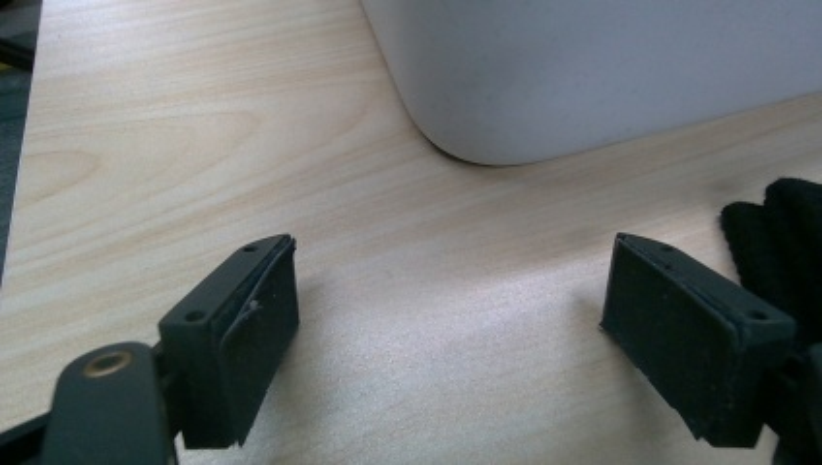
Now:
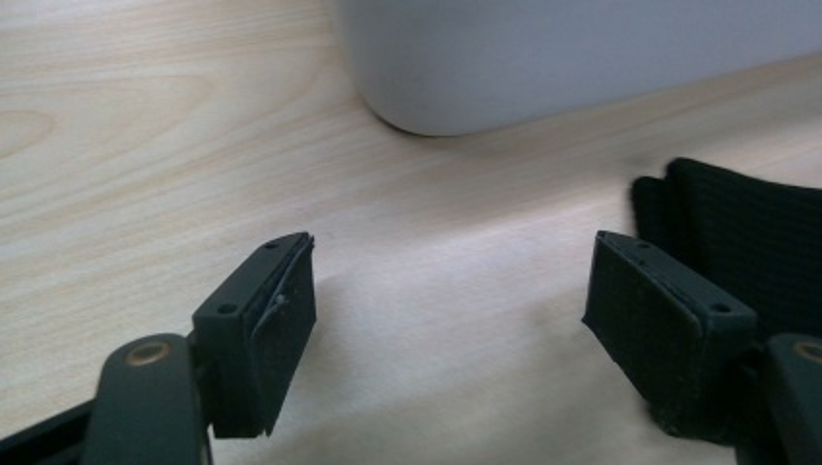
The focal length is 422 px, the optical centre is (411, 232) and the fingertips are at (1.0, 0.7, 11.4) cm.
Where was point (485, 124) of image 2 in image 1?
[555, 150]
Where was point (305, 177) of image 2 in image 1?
[358, 211]
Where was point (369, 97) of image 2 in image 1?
[423, 124]
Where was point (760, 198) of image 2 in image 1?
out of view
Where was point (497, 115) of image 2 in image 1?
[567, 137]
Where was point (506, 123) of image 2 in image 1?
[578, 148]
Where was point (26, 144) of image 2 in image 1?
[68, 183]
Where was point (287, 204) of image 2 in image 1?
[340, 240]
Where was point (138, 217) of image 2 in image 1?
[179, 256]
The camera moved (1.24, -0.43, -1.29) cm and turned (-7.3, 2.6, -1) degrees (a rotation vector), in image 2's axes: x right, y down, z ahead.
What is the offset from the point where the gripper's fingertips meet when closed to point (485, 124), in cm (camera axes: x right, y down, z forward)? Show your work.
Same point in image 1: (555, 150)
Lens distortion: small
With the camera's turn undone = (555, 150) rotated by (7.3, -2.6, 1) degrees = (540, 97)
Disparity in x = 540 − 485 = 55 px
Pixels from centre = 540 − 411 = 129 px
Depth = (focal length × move right − pixels from centre × move ahead) ÷ disparity = (422 × 1.24 − 129 × (-1.29)) ÷ 55 = (523.28 − (-166.41)) ÷ 55 = 689.69 ÷ 55 = 12.5 cm
Right of the camera = (x − centre x) × depth ÷ focal length = (485 − 411) × 12.5 ÷ 422 = 2.2 cm
Down from the camera = (y − centre y) × depth ÷ focal length = (124 − 232) × 12.5 ÷ 422 = -3.2 cm
From the fingertips = (right, down, depth) − fingertips = (2.2, -3.2, 12.5) − (1.0, 0.7, 11.4) = (1.2, -3.9, 1.1) cm
Between the fingers? no
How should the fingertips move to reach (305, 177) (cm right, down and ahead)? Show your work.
Same point in image 1: (358, 211)
Lens distortion: small
With the camera's turn undone = (358, 211) rotated by (7.3, -2.6, 1) degrees = (338, 155)
Disparity in x = 338 − 305 = 33 px
Pixels from centre = 338 − 411 = -73 px
Depth = (focal length × move right − pixels from centre × move ahead) ÷ disparity = (422 × 1.24 − (-73) × (-1.29)) ÷ 33 = (523.28 − 94.17) ÷ 33 = 429.11 ÷ 33 = 13.0 cm
Right of the camera = (x − centre x) × depth ÷ focal length = (305 − 411) × 13.0 ÷ 422 = -3.3 cm
Down from the camera = (y − centre y) × depth ÷ focal length = (177 − 232) × 13.0 ÷ 422 = -1.7 cm
From the fingertips = (right, down, depth) − fingertips = (-3.3, -1.7, 13.0) − (1.0, 0.7, 11.4) = (-4.3, -2.4, 1.6) cm
Between the fingers? no
